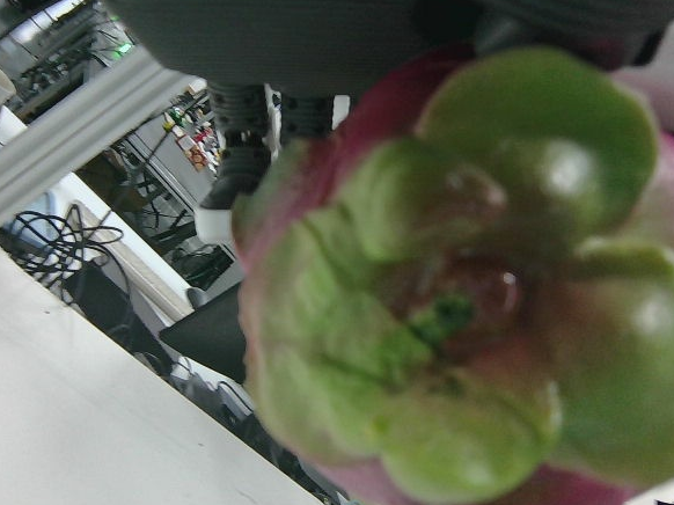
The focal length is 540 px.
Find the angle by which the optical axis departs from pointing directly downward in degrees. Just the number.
90
